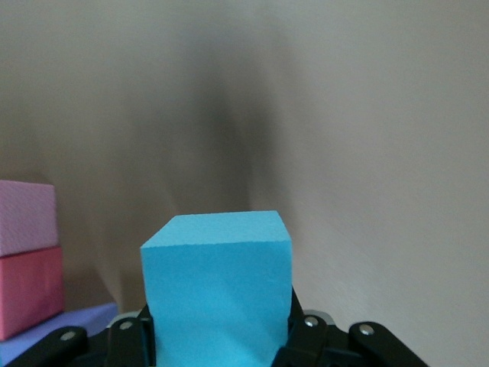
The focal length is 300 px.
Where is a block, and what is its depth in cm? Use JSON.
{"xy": [218, 269], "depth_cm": 11.6}
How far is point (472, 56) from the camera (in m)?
0.247
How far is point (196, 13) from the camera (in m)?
0.282
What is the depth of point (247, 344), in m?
0.120
